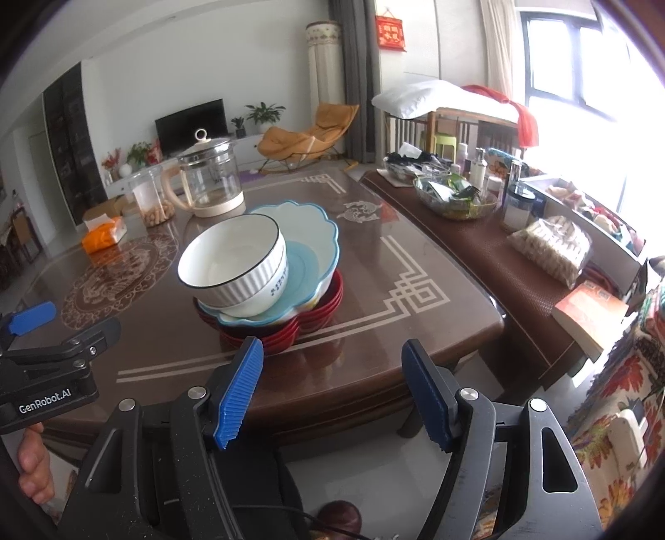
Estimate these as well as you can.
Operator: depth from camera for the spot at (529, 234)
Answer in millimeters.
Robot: 465
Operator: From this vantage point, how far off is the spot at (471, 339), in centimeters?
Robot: 27.3
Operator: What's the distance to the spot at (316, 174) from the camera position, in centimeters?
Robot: 77.6
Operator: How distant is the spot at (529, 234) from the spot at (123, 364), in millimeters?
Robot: 823
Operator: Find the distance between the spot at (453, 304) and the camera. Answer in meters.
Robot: 0.316
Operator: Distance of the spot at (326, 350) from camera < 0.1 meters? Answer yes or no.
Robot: no
